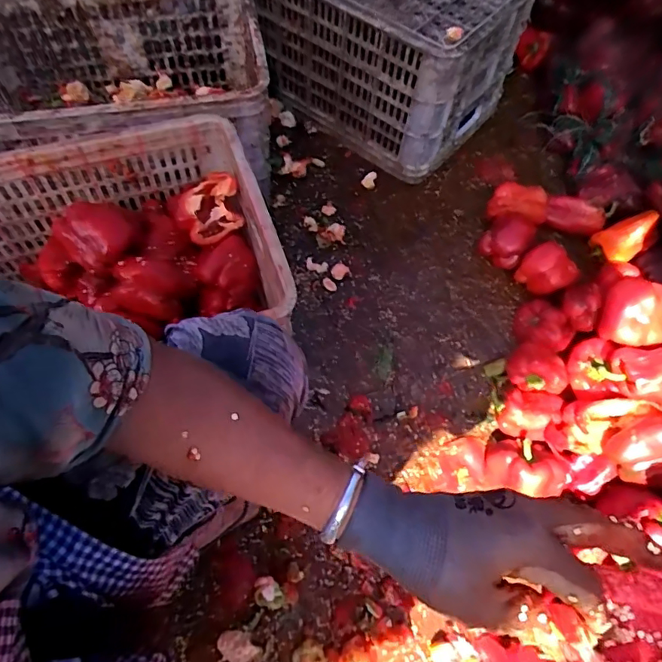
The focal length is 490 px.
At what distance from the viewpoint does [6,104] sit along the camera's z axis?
2.798ft

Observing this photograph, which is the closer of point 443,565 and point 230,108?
point 443,565

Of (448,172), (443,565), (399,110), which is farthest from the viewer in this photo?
(448,172)

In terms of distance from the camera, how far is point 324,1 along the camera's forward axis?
86.2 cm

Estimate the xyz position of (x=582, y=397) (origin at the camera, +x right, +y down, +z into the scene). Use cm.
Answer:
(37.7, 9.9, 77.3)

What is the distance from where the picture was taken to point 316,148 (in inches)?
42.72

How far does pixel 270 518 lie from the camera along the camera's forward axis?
2.411 feet

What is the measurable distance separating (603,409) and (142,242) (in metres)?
0.703

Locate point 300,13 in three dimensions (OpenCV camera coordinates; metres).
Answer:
(-0.059, -0.609, 0.930)

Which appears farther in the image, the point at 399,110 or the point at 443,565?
the point at 399,110

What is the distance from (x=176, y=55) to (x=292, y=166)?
12.75 inches

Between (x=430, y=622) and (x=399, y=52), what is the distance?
2.922 feet

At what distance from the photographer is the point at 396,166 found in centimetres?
103.9

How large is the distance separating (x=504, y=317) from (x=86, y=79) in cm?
95.1

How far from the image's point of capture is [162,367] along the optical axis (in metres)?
0.310

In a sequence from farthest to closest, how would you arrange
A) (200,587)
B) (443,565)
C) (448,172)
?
(448,172) > (200,587) > (443,565)

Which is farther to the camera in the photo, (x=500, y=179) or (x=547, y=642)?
(x=500, y=179)

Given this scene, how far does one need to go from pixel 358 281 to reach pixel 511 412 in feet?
1.141

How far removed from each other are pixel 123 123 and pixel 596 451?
843 millimetres

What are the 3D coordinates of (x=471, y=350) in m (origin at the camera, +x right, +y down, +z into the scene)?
(0.243, 0.033, 0.880)

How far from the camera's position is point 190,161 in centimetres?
74.3

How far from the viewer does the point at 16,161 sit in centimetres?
64.0

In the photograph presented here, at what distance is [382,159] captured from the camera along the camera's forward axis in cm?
104.8
